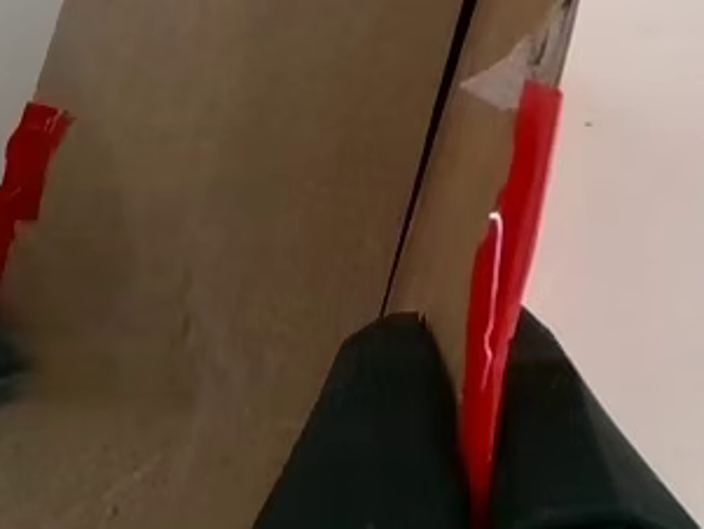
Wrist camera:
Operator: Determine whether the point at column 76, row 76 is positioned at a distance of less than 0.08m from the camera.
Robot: No.
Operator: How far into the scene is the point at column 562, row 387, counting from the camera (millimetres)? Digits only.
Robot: 67
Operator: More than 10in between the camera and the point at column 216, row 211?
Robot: No.
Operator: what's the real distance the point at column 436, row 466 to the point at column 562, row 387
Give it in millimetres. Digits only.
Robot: 12
